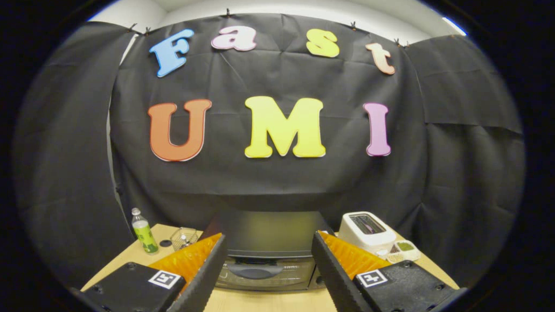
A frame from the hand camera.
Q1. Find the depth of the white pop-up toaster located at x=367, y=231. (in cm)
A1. Approximately 40.9 cm.

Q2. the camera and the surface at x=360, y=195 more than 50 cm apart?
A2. Yep.

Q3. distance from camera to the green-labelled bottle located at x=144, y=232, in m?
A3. That's 0.387 m.

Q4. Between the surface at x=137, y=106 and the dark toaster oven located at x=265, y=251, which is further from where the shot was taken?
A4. The surface at x=137, y=106 is farther.

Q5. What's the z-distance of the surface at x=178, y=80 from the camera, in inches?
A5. The depth is 26.4 in.

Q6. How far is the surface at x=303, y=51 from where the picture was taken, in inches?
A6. The depth is 29.8 in.

